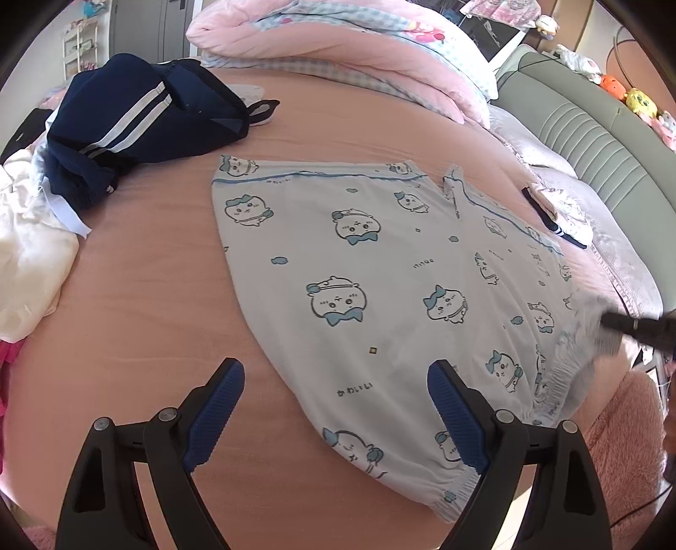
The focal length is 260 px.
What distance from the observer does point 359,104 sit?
451 mm

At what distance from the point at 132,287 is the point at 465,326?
245 millimetres

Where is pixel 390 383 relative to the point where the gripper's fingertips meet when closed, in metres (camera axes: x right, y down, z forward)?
(0.034, 0.021, 0.014)

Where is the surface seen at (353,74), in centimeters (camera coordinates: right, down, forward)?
(5.6, -59.8, 54.3)

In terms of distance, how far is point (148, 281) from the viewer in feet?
0.486

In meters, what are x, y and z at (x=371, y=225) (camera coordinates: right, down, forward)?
(0.033, -0.054, 0.219)

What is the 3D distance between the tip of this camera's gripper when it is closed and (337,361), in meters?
0.019

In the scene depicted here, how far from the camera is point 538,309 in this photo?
21.3 centimetres

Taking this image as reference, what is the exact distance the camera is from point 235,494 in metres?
0.095

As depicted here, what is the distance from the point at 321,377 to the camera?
14.1 cm

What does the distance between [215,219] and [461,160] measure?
0.426m

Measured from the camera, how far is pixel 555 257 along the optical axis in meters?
0.301

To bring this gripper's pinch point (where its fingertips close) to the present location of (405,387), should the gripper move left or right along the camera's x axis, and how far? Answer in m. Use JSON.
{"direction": "right", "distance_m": 0.043}

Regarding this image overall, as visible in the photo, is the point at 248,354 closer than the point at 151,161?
Yes

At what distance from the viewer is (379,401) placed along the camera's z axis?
137 mm

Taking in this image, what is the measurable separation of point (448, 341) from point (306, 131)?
1.056ft

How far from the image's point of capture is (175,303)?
145 mm

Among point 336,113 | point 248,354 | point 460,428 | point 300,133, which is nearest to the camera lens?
point 460,428

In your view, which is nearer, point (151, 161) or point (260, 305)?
point (260, 305)

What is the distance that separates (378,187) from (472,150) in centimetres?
38.9

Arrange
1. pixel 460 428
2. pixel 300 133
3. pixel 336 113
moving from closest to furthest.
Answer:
pixel 460 428
pixel 300 133
pixel 336 113

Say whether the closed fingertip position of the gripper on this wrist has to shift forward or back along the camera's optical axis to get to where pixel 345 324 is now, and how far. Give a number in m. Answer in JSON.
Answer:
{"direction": "forward", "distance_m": 0.031}

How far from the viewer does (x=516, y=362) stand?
16.8cm

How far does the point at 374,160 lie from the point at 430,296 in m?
0.205

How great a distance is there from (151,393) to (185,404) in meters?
0.069

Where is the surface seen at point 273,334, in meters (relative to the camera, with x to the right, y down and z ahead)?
(-0.036, 0.027, 0.149)

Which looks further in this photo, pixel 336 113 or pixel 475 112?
pixel 475 112
